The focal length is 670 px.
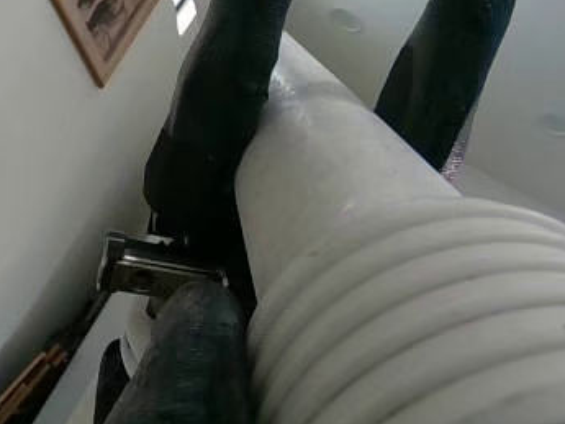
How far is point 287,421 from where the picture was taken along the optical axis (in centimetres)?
7.6

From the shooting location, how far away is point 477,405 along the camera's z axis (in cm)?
7.1

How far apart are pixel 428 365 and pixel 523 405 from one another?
10mm

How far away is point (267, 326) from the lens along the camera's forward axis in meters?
0.076

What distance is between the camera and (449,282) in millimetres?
83

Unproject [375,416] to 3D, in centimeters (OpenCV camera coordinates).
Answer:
(1.0, 2.2, 7.4)

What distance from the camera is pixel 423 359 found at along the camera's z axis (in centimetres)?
7.7

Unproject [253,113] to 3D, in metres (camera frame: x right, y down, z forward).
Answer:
(-0.006, -0.019, 0.130)

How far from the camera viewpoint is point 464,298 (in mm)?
82

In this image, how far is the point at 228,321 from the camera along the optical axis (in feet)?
0.262

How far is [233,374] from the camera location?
0.239 feet

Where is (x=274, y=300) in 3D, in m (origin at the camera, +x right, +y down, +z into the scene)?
(-0.001, 0.010, 0.078)

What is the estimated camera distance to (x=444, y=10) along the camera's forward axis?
153mm

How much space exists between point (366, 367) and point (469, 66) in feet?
0.312
